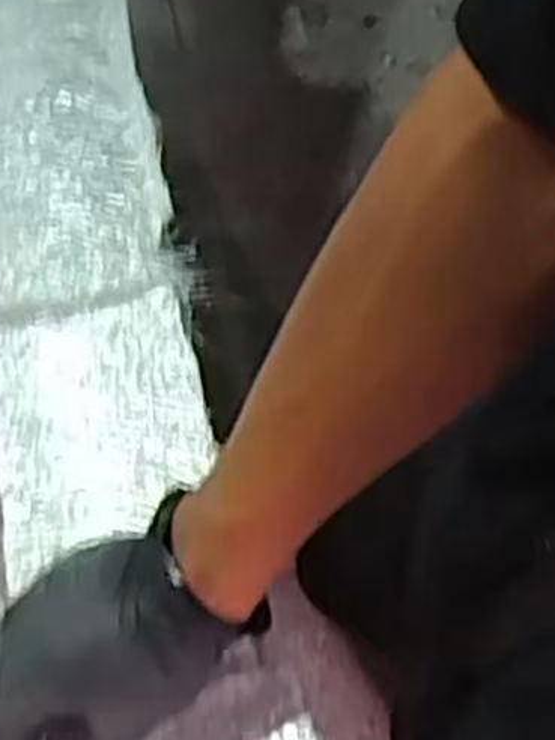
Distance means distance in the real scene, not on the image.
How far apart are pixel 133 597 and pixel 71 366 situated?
0.193 m

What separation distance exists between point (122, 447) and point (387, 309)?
0.266 metres

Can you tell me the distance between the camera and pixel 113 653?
0.474 metres

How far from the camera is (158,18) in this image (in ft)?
5.802

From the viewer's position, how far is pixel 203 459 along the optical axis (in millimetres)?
600

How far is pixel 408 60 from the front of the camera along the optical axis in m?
1.744

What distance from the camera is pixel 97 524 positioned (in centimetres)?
59.5

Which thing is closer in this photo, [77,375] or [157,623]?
[157,623]

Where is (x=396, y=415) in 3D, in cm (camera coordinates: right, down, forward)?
(4.4, 1.6, 41.1)

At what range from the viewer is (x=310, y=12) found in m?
1.824

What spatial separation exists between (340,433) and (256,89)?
1.583 m

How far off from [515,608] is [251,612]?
0.124 metres

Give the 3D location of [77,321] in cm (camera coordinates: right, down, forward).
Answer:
(-11.6, -2.9, 64.4)

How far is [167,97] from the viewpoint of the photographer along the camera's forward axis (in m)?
1.856

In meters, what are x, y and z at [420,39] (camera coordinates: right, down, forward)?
(0.232, -0.535, 1.740)

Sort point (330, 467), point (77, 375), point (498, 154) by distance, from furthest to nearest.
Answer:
point (77, 375) > point (330, 467) > point (498, 154)

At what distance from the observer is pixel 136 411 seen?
0.615 meters

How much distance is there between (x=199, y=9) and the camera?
1783 millimetres

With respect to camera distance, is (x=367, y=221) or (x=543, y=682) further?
(x=543, y=682)

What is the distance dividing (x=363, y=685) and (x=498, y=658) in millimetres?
825

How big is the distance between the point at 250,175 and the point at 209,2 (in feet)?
1.279

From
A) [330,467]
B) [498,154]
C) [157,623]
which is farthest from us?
[157,623]
